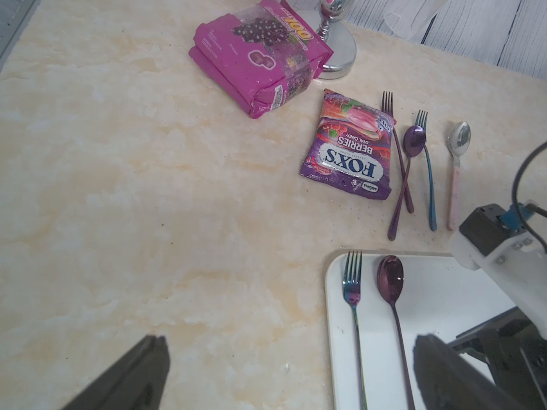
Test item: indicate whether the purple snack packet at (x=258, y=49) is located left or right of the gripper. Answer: left
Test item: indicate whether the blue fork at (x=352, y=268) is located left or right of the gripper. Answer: right
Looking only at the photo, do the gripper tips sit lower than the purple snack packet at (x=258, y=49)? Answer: yes
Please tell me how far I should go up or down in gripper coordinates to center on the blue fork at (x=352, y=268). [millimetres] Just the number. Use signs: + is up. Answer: -137
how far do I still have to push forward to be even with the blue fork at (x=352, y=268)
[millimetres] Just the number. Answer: 180
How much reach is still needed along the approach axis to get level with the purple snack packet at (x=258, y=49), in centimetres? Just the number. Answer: 32.3
